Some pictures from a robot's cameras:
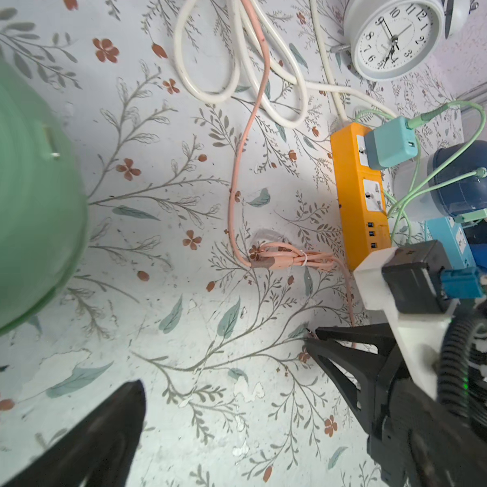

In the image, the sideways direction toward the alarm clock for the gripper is right.
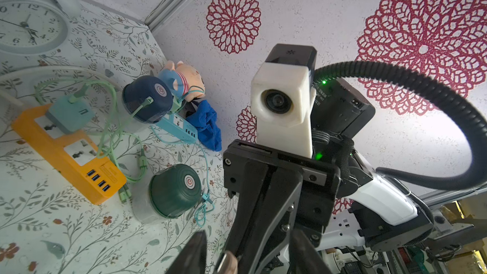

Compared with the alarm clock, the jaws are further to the right in the image.
